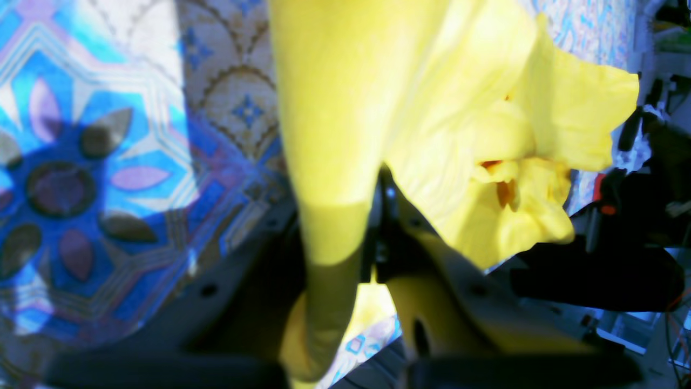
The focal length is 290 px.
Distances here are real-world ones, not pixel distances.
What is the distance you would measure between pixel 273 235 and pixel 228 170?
0.160 ft

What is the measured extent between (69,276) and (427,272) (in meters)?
0.113

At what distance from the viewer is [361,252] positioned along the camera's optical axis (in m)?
0.098

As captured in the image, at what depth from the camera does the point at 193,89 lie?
0.105 meters

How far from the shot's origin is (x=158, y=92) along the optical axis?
9.9 cm

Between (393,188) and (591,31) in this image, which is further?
(591,31)

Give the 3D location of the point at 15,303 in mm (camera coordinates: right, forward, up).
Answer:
(-102, 87, -33)

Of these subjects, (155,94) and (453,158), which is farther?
(453,158)

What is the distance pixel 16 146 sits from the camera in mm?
80

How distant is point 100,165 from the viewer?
3.67 inches

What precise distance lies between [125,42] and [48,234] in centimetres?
6.4

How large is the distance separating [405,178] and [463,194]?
0.242 ft

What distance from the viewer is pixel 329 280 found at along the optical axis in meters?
0.096

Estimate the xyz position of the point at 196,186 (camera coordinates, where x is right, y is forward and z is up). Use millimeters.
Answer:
(-60, 113, 4)

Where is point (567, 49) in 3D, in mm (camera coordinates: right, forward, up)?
(246, 330, 167)

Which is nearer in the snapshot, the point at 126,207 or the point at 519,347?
the point at 519,347

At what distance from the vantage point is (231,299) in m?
0.062

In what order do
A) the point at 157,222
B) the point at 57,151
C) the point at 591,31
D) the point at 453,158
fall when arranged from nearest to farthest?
the point at 57,151, the point at 157,222, the point at 453,158, the point at 591,31

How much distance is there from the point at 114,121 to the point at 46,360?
0.271 feet

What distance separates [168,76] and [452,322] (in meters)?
0.114

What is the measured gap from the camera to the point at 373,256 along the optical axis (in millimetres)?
103

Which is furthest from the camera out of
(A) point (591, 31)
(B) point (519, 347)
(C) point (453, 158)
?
(A) point (591, 31)

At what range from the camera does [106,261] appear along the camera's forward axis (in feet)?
0.328
